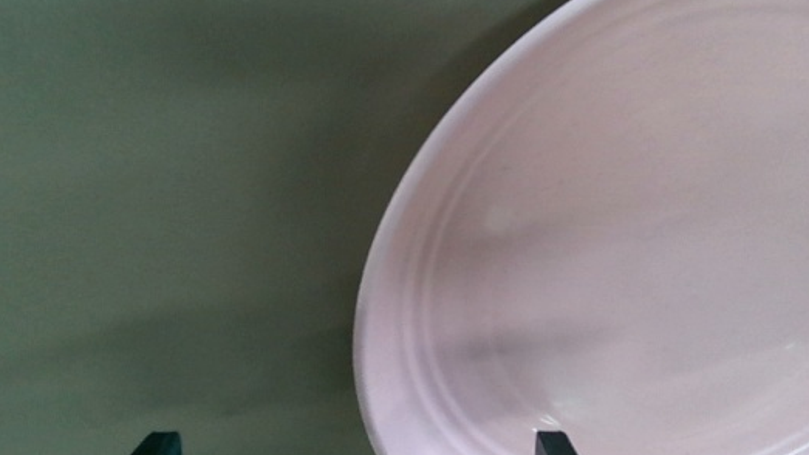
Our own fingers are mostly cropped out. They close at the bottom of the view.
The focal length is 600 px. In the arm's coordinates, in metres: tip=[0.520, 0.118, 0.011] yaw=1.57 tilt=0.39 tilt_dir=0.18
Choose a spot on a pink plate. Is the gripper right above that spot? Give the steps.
Pink plate: pixel (628, 257)
Spot straight below the gripper: (358, 396)
Gap right in the picture: about 0.077 m
Gap up in the picture: about 0.044 m
Picture right, in the arm's axes = (cos(yaw), sin(yaw)) = (cos(1.57), sin(1.57)) = (0.001, 1.000)
Picture up, in the arm's axes = (-sin(yaw), cos(yaw)) = (-1.000, 0.001)
Move = gap right * picture right + gap up * picture up = 0.077 * (0.001, 1.000) + 0.044 * (-1.000, 0.001) = (-0.044, 0.077) m
Goal = tip + move = (0.520, 0.118) + (-0.044, 0.077) = (0.476, 0.195) m
Length of the move = sqrt((-0.044)^2 + 0.077^2) = 0.089 m
Lined up (within 0.02 m)? 0.089 >= 0.02, so no
